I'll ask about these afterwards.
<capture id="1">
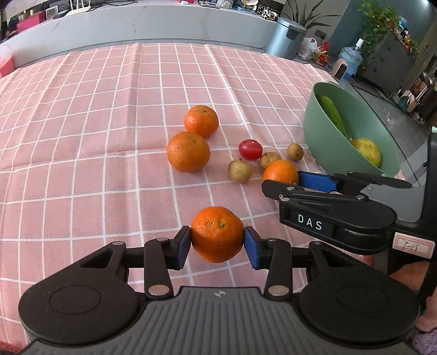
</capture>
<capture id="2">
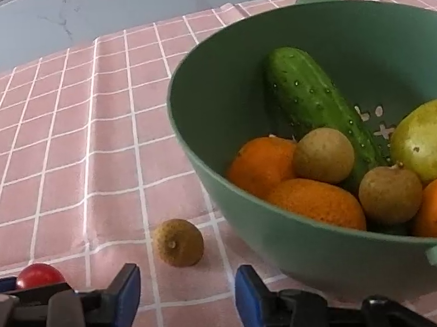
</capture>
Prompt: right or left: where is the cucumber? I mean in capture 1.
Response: Right.

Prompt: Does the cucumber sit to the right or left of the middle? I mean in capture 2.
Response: Right.

